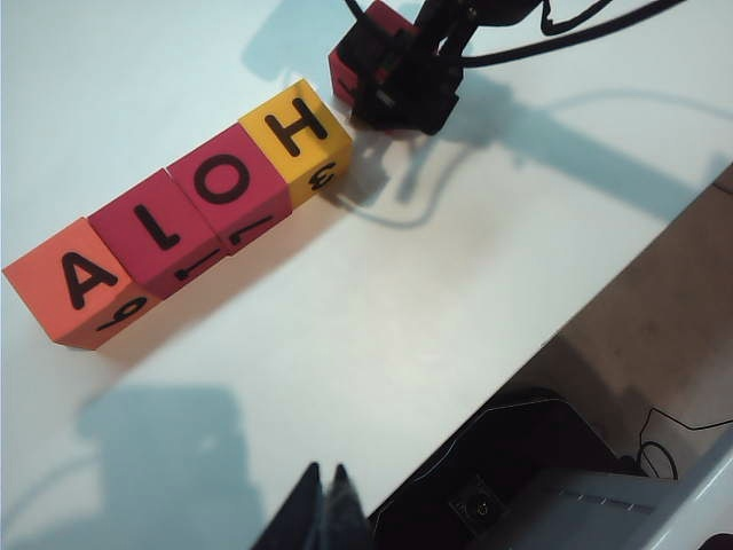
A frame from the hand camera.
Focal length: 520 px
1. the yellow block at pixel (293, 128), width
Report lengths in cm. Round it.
I'd put it at 5cm.
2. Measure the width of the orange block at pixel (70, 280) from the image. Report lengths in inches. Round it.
My estimate is 2in.
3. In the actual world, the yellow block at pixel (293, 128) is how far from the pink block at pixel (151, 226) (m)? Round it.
Approximately 0.09m.
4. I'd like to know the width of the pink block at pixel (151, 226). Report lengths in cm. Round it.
It's about 5cm across.
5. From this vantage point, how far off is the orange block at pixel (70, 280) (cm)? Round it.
Depth: 28cm.
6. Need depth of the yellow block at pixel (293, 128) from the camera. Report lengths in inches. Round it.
Estimated at 12in.
